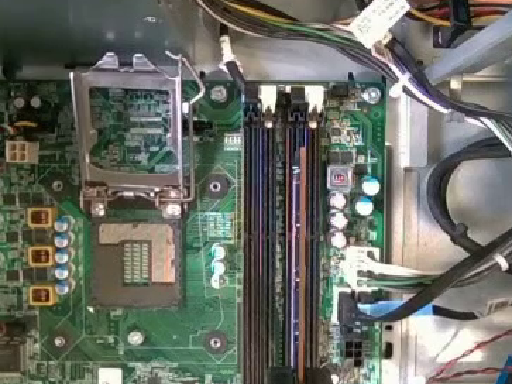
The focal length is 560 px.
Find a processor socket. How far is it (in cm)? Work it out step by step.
Pixel: (137, 252)
Endpoints: (93, 264), (178, 264)
Apparent size = 178 - 93 = 85 px
Real size ≈ 4.0 cm
Depth = focal length · real size / apparent size = 560 · 4.0 / 85 = 26.4 cm
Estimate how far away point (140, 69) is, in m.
0.233
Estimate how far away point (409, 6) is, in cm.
23.2
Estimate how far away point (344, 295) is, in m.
0.257
